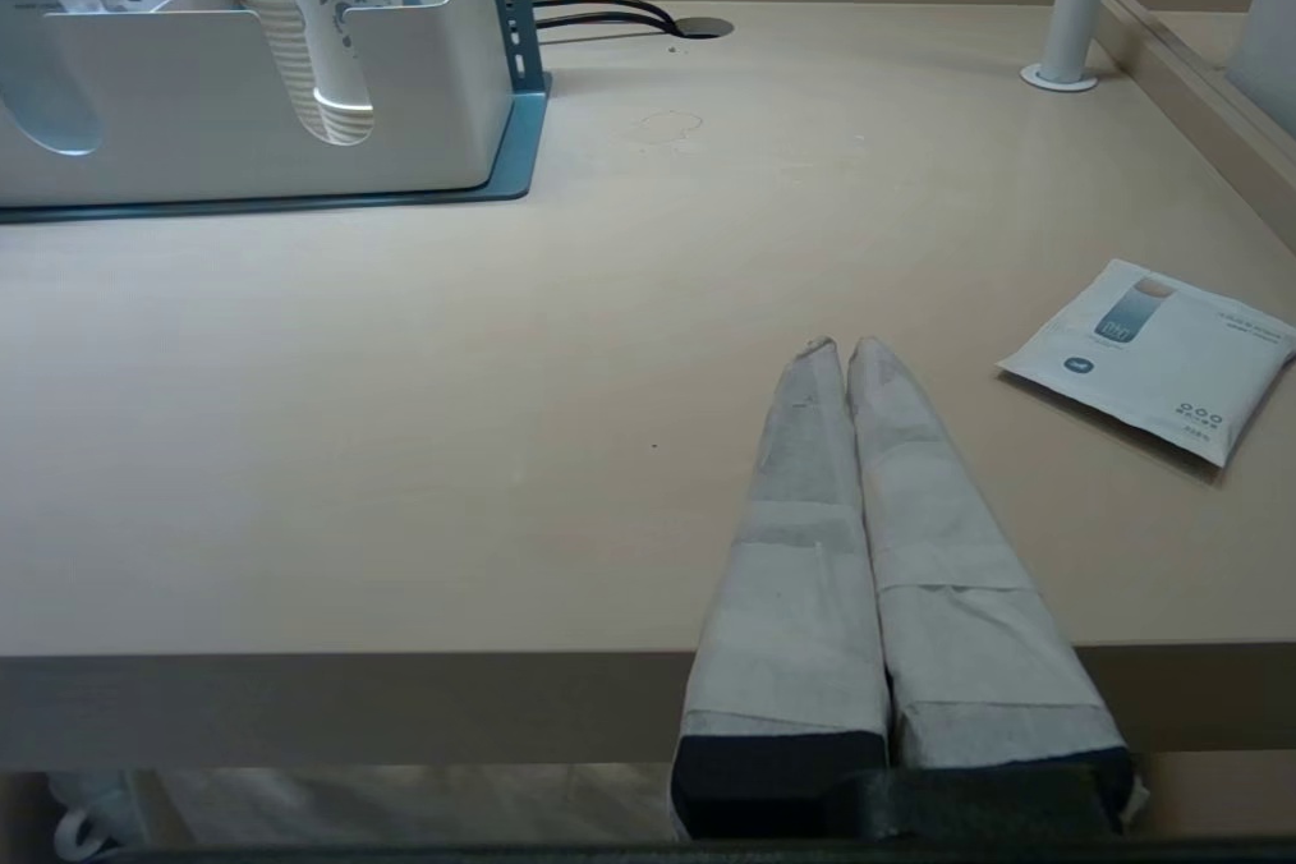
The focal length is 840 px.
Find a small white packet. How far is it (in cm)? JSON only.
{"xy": [1156, 350], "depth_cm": 38.4}
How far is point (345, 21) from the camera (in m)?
0.419
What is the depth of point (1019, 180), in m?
0.516
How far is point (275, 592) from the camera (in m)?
0.288
